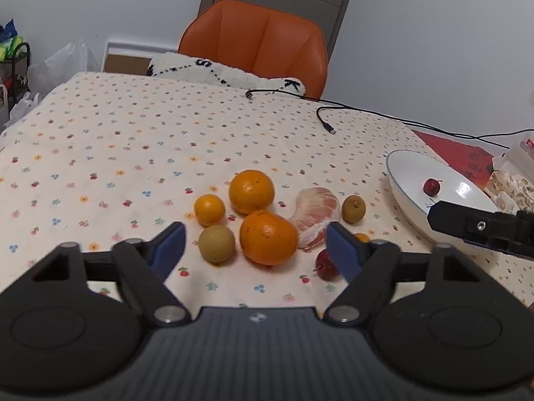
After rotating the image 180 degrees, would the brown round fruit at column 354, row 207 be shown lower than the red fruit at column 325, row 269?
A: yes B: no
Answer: A
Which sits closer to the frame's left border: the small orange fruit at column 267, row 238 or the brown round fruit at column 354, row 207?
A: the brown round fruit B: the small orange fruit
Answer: B
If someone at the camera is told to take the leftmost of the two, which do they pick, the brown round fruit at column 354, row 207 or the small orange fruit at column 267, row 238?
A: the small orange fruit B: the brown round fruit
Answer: A
